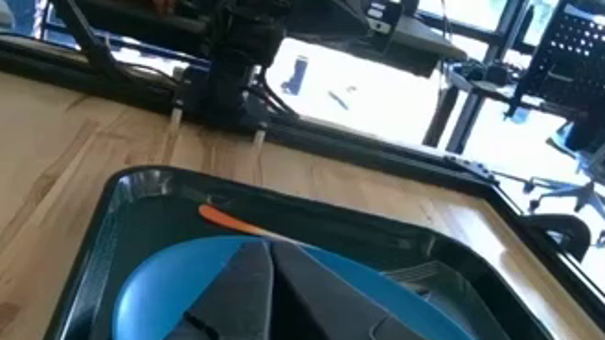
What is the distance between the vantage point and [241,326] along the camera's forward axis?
0.072 metres

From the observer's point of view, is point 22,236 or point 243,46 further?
point 243,46

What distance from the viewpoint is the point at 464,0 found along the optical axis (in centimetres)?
384.0

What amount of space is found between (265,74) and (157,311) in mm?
487

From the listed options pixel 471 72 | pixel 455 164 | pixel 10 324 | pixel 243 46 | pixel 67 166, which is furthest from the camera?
pixel 471 72

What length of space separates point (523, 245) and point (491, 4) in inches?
135.00

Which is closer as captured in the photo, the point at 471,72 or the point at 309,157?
the point at 309,157

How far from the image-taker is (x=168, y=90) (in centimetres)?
77.4

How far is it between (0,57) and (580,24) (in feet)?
7.523

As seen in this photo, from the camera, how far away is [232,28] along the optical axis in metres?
0.698

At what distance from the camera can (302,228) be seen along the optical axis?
0.563 m

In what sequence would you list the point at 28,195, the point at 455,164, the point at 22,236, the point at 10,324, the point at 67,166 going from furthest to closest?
the point at 455,164
the point at 67,166
the point at 28,195
the point at 22,236
the point at 10,324

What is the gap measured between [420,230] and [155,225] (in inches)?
10.03

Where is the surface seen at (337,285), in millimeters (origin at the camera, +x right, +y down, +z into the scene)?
(5, 16, 87)

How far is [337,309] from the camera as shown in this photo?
7.8cm

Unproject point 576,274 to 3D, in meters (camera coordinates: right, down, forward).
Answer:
(0.271, 0.105, 0.644)

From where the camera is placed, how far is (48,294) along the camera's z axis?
1.180ft

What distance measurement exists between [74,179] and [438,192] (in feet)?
1.574

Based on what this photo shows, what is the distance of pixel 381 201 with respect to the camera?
711 mm

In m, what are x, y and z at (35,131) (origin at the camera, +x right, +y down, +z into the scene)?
(-0.275, -0.040, 0.584)

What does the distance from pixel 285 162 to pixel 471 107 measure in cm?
285.3

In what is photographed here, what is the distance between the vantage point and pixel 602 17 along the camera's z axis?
245.2 centimetres

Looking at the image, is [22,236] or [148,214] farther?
[148,214]
